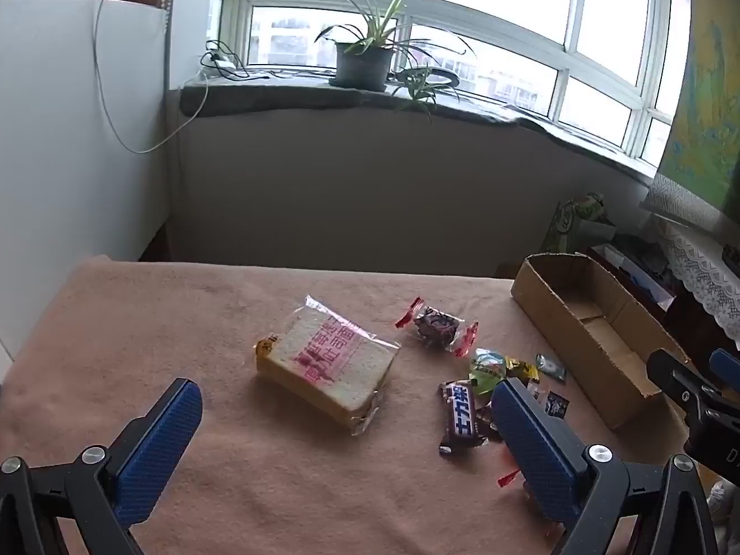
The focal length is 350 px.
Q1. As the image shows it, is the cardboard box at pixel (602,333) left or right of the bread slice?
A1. right

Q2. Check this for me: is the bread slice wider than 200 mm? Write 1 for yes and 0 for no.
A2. 0

